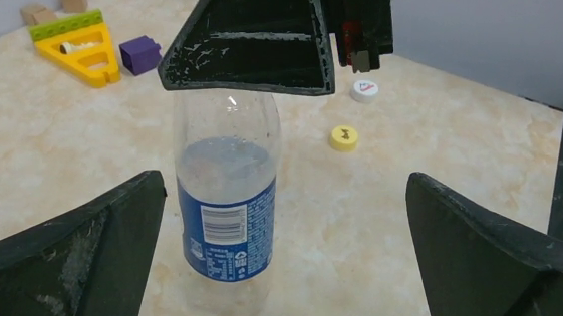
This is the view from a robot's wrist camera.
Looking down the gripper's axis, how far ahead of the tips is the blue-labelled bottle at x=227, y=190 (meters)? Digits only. 0.037
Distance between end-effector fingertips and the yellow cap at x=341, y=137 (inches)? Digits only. 12.8
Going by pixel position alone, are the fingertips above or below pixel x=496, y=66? below
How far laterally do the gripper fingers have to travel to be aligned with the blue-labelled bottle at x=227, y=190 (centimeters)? left: 2.8
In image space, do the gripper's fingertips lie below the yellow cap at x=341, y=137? yes
